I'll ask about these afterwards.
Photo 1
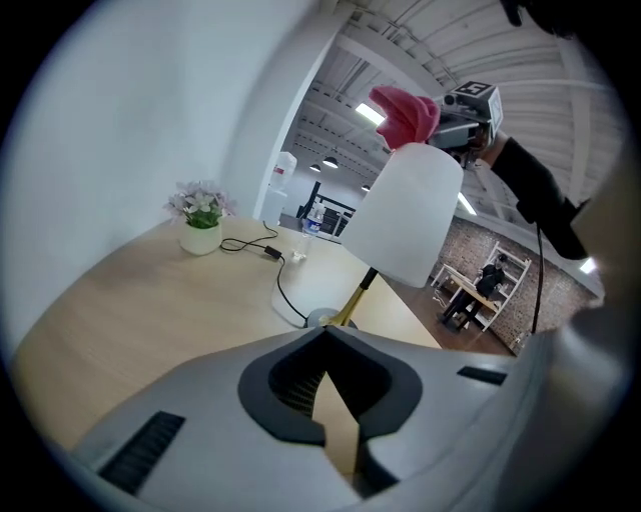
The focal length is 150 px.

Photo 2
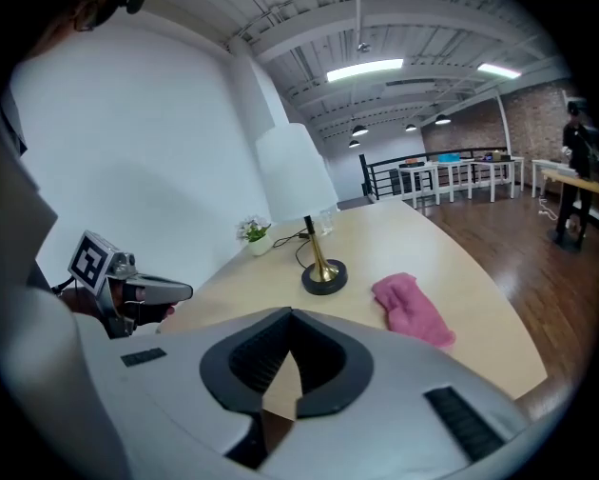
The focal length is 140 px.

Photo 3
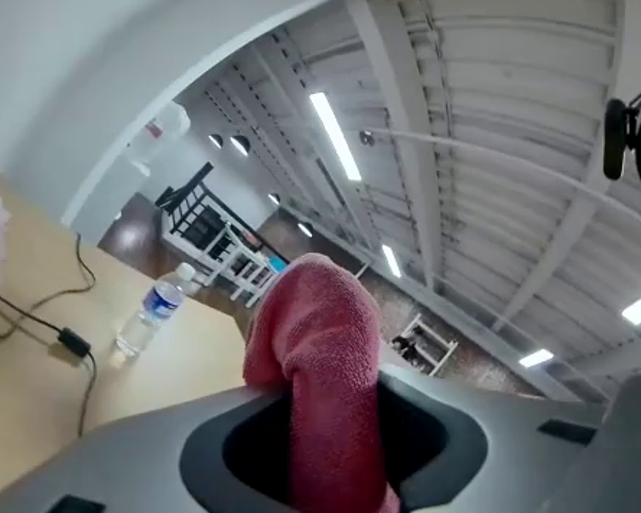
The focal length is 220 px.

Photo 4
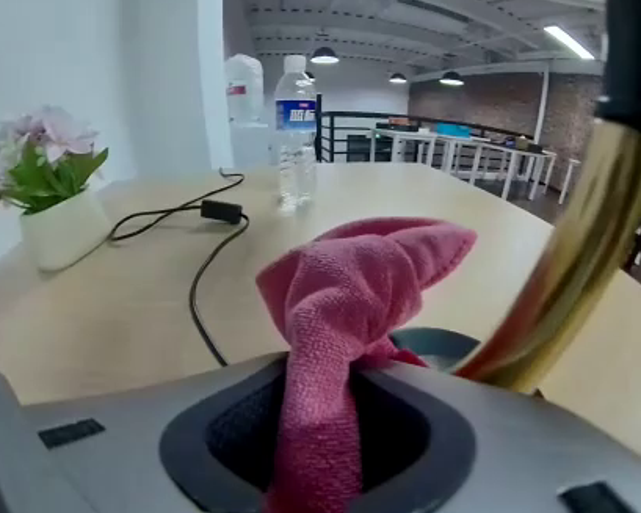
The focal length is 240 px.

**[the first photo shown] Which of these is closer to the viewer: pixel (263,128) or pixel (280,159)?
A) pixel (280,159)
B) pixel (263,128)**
B)

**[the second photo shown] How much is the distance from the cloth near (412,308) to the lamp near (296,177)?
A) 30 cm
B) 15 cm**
A)

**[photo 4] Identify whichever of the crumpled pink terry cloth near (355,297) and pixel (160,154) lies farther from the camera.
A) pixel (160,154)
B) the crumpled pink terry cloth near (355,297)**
A)

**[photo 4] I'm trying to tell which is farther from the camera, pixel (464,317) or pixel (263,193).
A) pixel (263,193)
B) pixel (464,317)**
A)

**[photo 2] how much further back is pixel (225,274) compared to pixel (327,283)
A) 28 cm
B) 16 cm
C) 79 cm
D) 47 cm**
A)

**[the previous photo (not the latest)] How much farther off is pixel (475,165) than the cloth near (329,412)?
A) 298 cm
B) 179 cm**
B)

